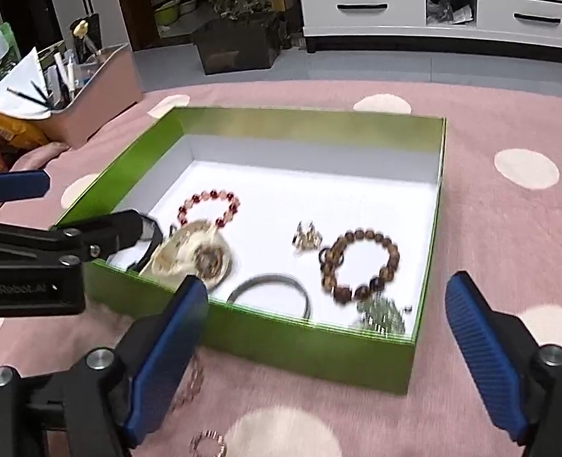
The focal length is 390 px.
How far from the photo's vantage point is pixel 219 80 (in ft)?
5.766

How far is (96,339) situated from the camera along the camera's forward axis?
0.937 feet

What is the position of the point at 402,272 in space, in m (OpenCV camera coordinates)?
(0.090, 0.034, 0.280)

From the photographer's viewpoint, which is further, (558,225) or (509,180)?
(509,180)

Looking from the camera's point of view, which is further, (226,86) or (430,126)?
(226,86)

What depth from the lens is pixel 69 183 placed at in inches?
18.35

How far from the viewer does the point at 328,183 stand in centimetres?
36.9

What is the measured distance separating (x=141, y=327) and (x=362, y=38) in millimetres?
1917

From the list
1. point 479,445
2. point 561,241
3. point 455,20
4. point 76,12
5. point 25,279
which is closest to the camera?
point 25,279

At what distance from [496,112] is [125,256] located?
0.449 m

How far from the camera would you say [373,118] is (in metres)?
0.314

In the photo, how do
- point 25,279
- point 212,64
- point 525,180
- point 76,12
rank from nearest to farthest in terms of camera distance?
point 25,279
point 525,180
point 212,64
point 76,12

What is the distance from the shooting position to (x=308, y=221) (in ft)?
1.109

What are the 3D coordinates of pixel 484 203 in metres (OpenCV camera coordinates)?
(0.181, -0.019, 0.312)

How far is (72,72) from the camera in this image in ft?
1.707

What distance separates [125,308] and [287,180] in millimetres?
198

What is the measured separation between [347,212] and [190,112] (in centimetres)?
19.5

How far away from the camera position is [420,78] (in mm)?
1459

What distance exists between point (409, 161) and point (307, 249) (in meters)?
0.121

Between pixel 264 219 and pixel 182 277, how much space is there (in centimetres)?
10.1

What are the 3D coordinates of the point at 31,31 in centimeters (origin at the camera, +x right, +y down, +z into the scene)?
(-264.3, -185.7, 300.0)

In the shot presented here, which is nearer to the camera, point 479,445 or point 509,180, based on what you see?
point 479,445

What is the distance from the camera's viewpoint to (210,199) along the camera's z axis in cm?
38.4
